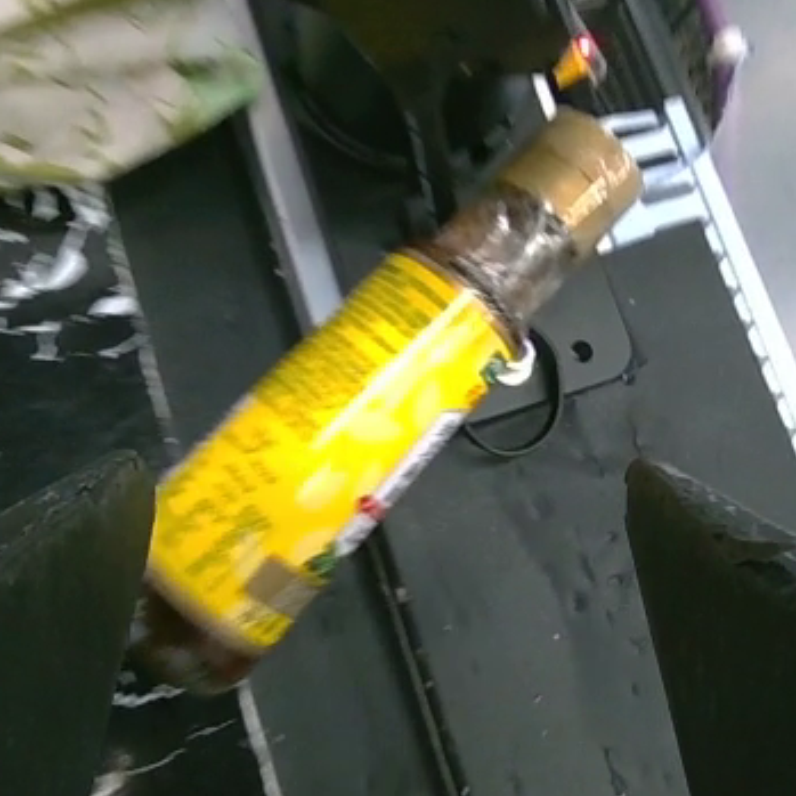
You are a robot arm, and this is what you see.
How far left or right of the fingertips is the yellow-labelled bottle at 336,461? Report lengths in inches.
I'd say 0.5in left.

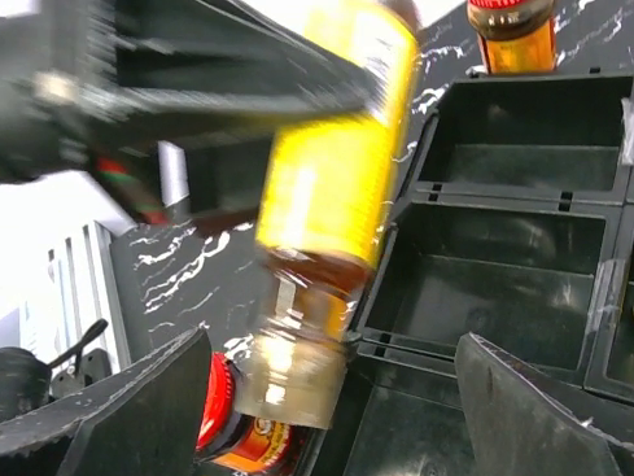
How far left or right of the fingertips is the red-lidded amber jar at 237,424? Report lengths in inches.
I'd say 2.2in left.

